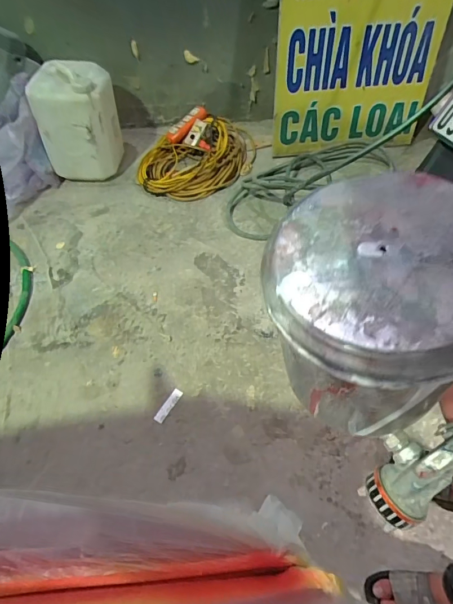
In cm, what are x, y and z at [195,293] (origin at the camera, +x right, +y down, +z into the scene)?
(-9.8, -2.8, 121.5)

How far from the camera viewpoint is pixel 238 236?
4.377 ft

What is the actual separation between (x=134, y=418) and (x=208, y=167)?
0.938 meters

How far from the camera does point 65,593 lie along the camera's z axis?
7.43 inches

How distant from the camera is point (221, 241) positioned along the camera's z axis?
132.8cm

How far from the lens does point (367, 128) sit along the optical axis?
1513mm

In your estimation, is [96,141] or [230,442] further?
[96,141]

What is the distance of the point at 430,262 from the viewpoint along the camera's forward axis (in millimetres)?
119

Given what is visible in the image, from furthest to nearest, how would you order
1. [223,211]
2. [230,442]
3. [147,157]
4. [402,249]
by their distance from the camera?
1. [147,157]
2. [223,211]
3. [230,442]
4. [402,249]

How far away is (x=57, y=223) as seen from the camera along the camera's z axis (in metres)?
1.369

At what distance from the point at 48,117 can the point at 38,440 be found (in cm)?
101.3

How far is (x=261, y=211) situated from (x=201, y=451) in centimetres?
86.9

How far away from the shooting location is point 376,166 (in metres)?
1.522

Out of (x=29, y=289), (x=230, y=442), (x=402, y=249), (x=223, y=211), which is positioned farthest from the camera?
(x=223, y=211)

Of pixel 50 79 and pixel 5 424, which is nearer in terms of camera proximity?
pixel 5 424

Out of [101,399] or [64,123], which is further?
[64,123]

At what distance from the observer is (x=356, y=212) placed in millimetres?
134

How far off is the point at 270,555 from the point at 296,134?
149.1cm

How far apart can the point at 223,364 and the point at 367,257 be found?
0.988m

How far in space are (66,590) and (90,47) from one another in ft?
5.408

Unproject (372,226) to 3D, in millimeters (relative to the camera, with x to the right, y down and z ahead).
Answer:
(50, -26, 130)

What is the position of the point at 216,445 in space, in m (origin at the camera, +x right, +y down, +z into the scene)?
(-0.025, 0.365, 0.970)

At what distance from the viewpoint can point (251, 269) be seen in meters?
1.256
